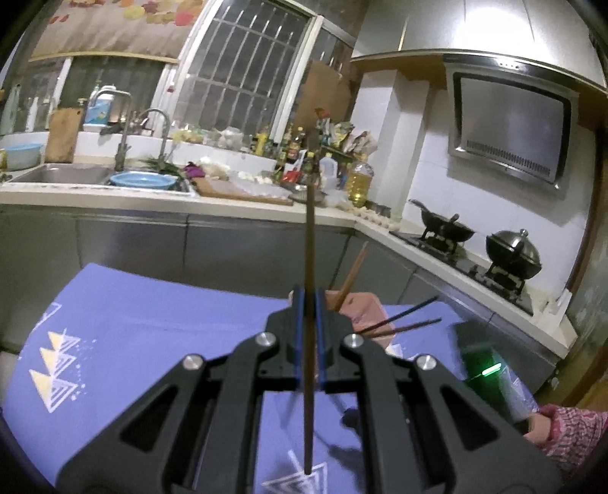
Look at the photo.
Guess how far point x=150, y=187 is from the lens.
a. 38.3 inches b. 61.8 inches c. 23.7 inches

c

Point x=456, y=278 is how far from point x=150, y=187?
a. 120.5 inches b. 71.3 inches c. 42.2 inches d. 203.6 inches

c

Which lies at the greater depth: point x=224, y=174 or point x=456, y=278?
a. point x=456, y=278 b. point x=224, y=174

b

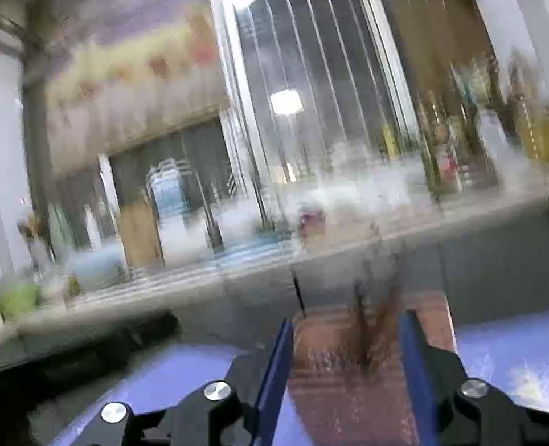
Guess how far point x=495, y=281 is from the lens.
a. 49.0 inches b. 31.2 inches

b

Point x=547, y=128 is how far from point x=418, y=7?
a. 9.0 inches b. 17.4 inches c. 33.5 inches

c

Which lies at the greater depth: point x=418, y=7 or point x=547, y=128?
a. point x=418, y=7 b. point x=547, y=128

a

